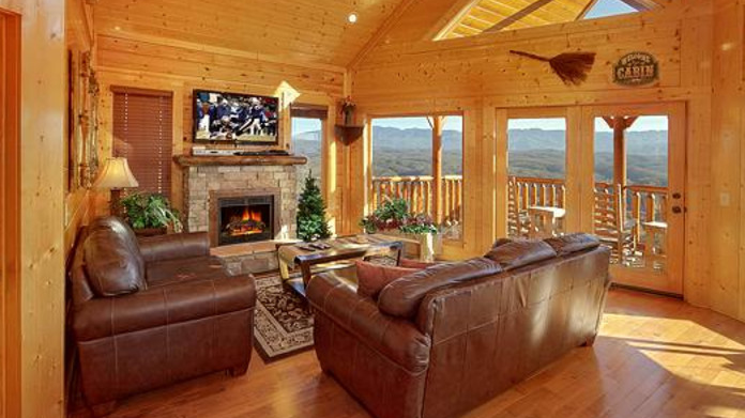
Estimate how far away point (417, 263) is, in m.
2.719
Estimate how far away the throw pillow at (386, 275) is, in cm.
234.0
